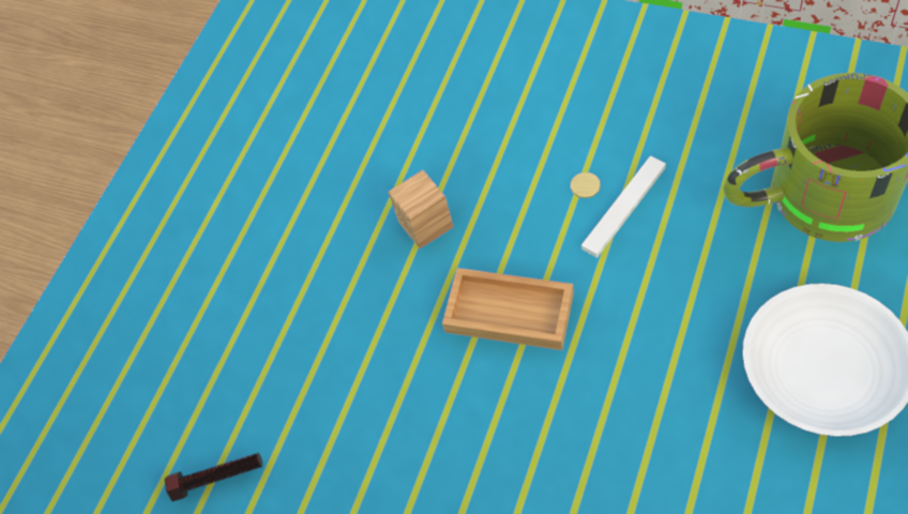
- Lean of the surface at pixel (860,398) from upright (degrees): 83
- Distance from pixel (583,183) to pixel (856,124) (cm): 18
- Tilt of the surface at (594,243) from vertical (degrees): 89
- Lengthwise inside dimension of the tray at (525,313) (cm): 7
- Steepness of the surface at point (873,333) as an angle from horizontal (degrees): 37
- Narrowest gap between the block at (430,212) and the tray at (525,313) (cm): 3
